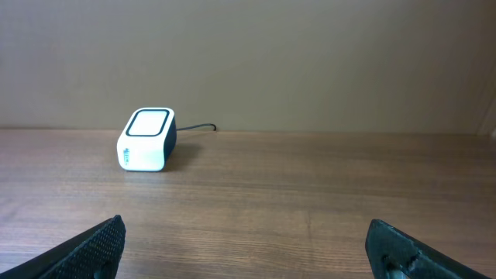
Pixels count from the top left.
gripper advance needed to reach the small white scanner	35.0 centimeters.
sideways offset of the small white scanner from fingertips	Left by 18.5 centimeters.
